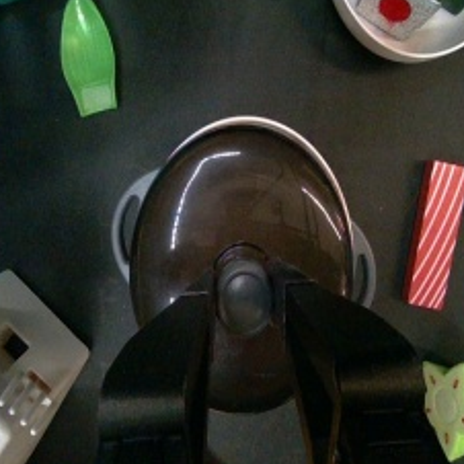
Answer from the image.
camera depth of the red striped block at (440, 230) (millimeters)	221
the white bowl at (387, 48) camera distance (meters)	0.188
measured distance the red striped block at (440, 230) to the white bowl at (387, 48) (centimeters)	10.2
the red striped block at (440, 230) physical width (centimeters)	2.9
